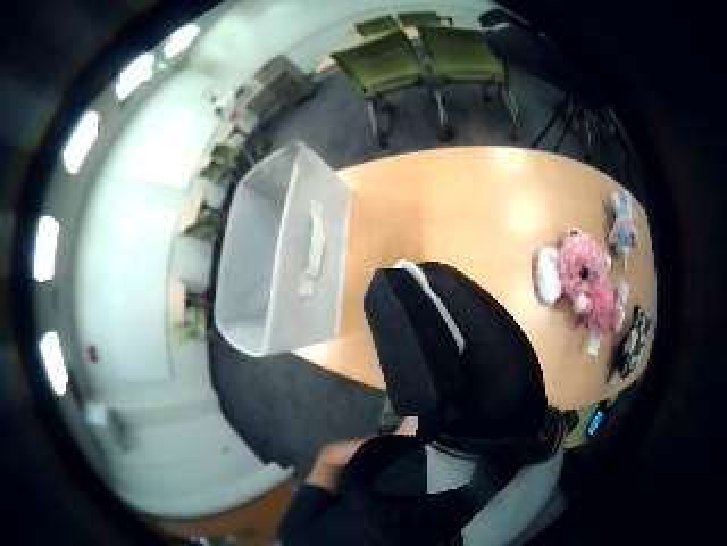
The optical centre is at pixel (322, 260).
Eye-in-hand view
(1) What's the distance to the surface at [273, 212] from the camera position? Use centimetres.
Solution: Close to 43.4 centimetres.
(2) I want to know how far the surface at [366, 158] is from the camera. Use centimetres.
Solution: It's roughly 124.9 centimetres from the lens.
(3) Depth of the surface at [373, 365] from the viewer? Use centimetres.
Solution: I'd estimate 27.6 centimetres.
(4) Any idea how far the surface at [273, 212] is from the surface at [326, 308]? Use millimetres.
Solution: Approximately 280 millimetres.
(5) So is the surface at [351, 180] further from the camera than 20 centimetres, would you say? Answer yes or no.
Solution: Yes.
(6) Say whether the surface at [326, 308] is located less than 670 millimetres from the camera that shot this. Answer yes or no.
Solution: Yes.
